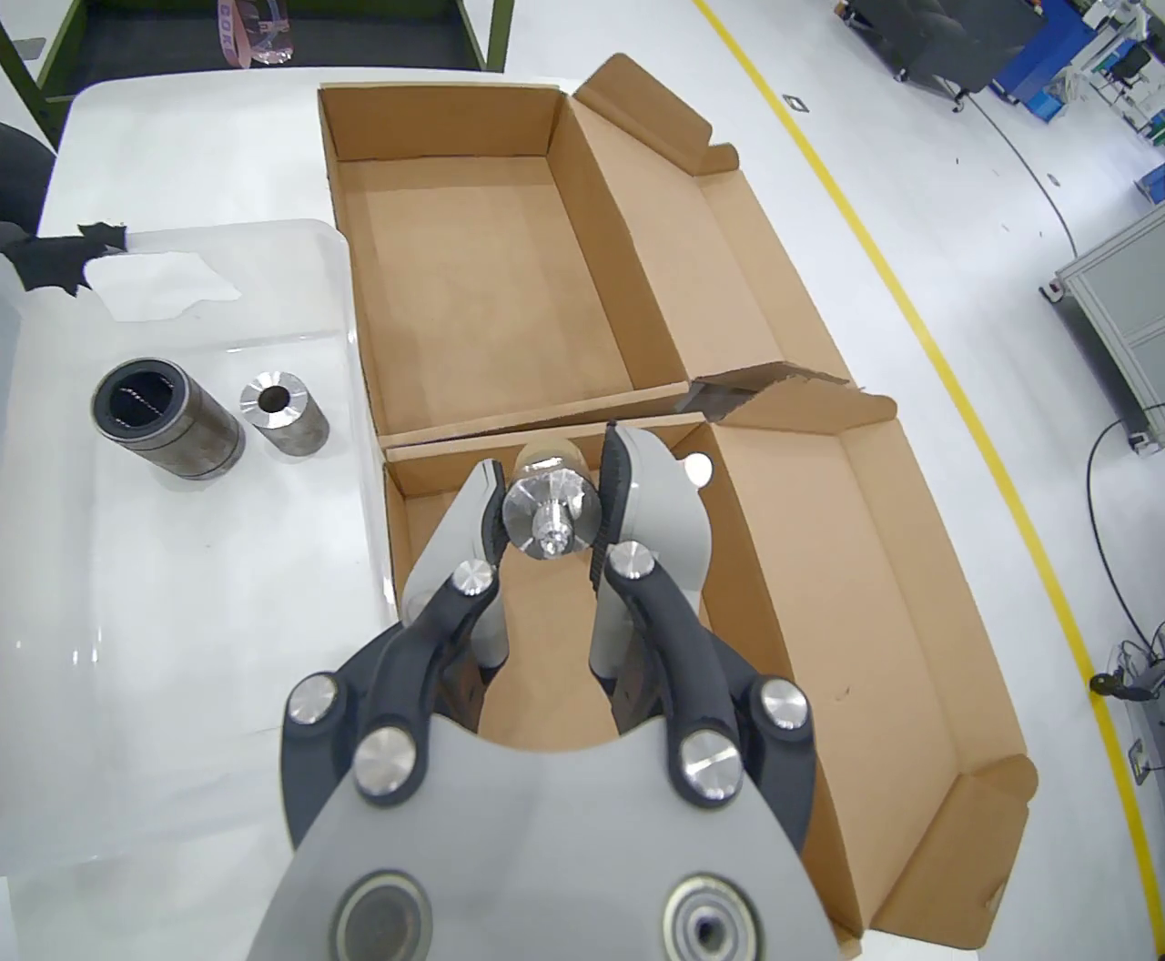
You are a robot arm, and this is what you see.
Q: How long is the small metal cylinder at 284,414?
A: ~0.058m
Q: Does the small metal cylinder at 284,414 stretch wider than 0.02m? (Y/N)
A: Y
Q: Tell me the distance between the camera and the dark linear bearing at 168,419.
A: ~0.223m
